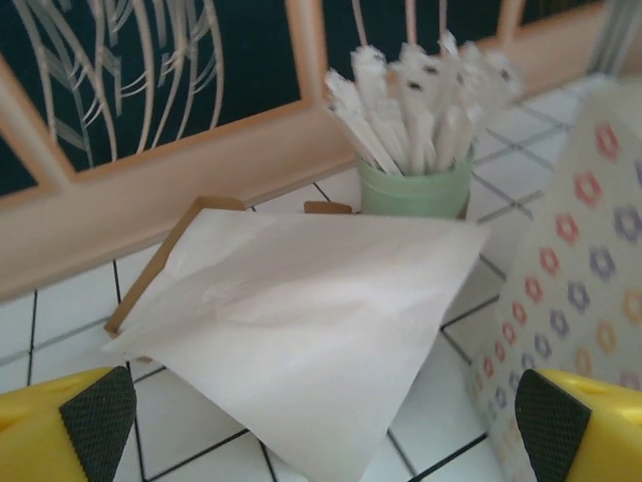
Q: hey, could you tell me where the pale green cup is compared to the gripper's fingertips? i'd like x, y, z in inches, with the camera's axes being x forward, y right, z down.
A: (9.5, 3.9, -2.9)
